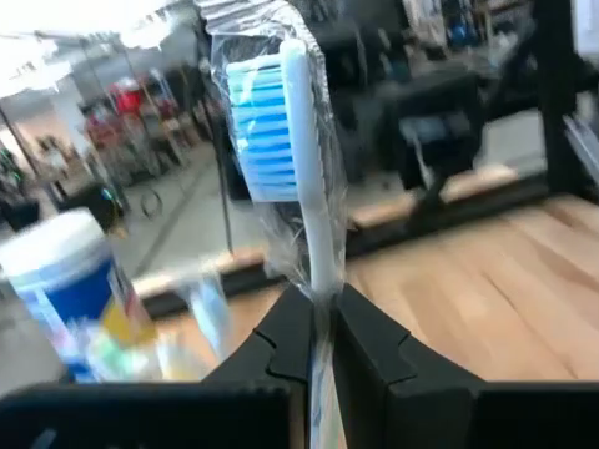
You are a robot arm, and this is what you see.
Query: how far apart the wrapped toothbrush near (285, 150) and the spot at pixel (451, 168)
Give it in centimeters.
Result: 23.8
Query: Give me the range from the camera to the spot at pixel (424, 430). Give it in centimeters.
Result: 4.8
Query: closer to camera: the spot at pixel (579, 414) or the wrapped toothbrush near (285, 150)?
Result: spot at pixel (579, 414)
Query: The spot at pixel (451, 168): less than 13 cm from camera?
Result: No.
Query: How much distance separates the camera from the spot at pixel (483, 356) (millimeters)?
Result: 385
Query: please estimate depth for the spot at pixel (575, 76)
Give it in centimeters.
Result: 54.0
